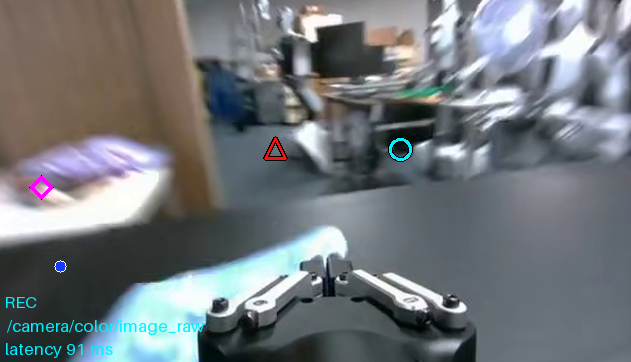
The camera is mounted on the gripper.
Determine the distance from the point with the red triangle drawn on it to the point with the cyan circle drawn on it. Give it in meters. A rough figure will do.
1.6 m

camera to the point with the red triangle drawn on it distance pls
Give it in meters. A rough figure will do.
4.6 m

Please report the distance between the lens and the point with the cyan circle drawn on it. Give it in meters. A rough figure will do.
4.0 m

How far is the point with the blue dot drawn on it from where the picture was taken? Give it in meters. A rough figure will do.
0.5 m

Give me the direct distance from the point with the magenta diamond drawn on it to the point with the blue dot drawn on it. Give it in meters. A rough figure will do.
0.4 m

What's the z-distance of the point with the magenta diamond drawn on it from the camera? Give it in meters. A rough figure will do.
0.7 m

